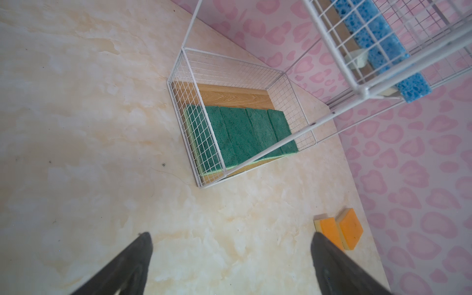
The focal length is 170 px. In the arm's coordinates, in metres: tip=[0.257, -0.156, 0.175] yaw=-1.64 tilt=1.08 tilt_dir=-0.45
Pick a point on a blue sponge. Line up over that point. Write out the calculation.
Blue sponge: at (413, 87)
Going straight down, the gripper lands at: (154, 243)
Offset right in the picture ~ 0.133 m
Offset up in the picture ~ 0.110 m
Picture right, in the arm's axes = (cos(yaw), sin(yaw)) = (cos(-1.64), sin(-1.64)) = (-0.069, -0.998)
Picture up, in the arm's axes = (-sin(yaw), cos(yaw)) = (0.998, -0.069)
Move = offset right * picture right + offset up * picture up = 0.133 * (-0.069, -0.998) + 0.110 * (0.998, -0.069) = (0.101, -0.140) m
Goal = tip + move = (0.257, -0.156) + (0.101, -0.140) = (0.358, -0.296) m
Distance to move = sqrt(0.101**2 + (-0.140)**2) = 0.173 m
Already lined up (within 0.02 m)? 0.173 >= 0.02, so no
